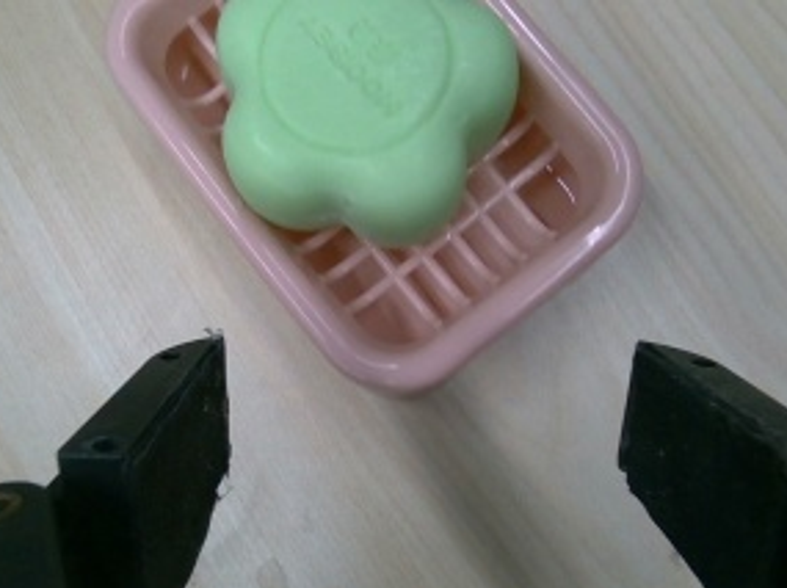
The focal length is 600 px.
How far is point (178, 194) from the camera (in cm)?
17.5
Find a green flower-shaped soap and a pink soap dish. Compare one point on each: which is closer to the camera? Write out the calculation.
Green flower-shaped soap: pixel (374, 81), depth: about 11.8 cm
Pink soap dish: pixel (401, 310), depth: about 15.2 cm
Depths: 11.8 < 15.2
Closer: green flower-shaped soap
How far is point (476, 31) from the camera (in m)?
0.119
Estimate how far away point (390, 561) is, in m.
0.163
